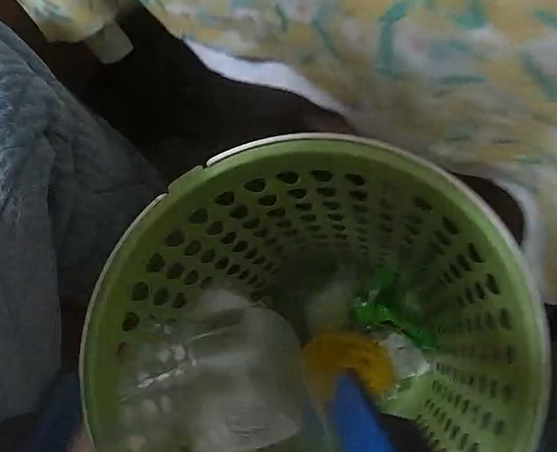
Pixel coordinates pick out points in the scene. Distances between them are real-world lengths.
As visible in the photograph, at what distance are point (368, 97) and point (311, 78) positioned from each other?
37 millimetres

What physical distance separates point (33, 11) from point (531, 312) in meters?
0.33

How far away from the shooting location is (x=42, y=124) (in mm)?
177

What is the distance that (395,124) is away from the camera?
0.22 meters

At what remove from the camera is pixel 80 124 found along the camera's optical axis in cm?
20.9

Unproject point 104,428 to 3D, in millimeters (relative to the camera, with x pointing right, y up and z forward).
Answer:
(-104, -124, 241)

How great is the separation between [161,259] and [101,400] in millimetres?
97

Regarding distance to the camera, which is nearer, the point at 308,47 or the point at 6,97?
the point at 6,97

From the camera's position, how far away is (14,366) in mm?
173

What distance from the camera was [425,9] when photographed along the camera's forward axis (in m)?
0.12

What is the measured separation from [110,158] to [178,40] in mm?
115

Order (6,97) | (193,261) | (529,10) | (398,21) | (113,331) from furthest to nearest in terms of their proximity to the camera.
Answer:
(193,261) > (113,331) > (6,97) > (398,21) > (529,10)

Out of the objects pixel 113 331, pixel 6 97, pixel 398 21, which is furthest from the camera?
pixel 113 331

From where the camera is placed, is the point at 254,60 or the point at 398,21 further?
the point at 254,60

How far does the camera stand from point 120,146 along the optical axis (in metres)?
0.26

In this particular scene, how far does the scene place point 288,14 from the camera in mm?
178

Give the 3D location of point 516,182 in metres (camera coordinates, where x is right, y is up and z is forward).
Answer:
(0.112, 0.022, 0.188)

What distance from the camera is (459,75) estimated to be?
5.56 inches

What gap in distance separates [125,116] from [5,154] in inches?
6.62

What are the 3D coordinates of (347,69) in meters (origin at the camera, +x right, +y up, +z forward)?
(0.033, 0.070, 0.193)

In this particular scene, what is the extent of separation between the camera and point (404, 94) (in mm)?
181

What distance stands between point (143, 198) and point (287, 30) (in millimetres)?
143

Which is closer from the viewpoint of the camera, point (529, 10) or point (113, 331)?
point (529, 10)
